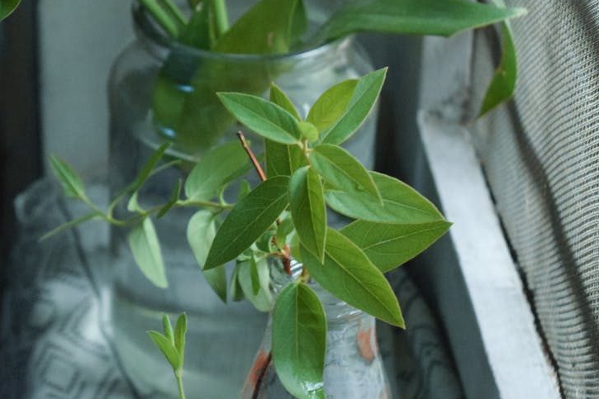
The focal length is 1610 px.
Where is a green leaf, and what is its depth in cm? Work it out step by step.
Location: (414, 7)
Edges: (329, 19), (524, 10)
Size in the image = √((524 - 329)² + (19 - 10)²) = 195 px
Physical size ≈ 10.2 cm
Distance from the camera = focal length × physical size / size in the image = 1610 × 10.2 / 195 = 84.2 cm
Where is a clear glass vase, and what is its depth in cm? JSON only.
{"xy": [197, 125], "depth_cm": 85.8}
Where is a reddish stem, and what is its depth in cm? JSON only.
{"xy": [269, 358], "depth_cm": 72.3}
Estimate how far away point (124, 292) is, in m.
0.96
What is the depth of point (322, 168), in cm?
62.5
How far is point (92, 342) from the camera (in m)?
1.00
